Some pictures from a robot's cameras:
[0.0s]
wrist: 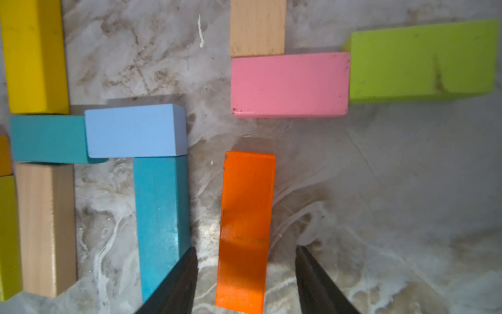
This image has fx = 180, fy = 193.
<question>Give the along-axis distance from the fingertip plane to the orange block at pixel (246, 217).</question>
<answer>1.3 cm</answer>
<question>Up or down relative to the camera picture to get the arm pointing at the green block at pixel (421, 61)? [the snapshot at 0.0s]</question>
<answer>Up</answer>
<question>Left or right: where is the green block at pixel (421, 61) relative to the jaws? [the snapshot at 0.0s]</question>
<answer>Right</answer>
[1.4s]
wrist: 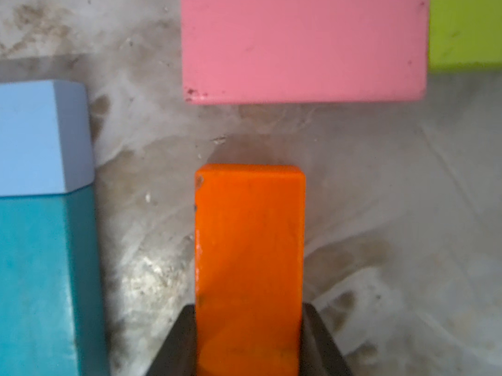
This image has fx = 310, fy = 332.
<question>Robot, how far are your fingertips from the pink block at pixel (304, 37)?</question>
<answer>7.8 cm</answer>
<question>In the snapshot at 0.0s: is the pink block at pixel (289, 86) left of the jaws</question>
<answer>No</answer>
